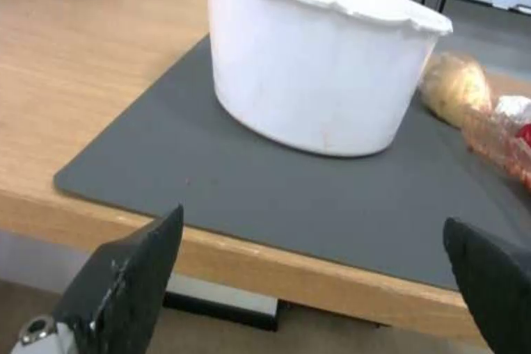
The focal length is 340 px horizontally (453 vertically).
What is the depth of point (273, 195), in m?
0.24
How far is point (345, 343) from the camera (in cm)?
123.5
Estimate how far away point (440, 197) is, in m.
0.29
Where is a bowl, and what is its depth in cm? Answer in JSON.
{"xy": [321, 67], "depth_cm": 25.1}
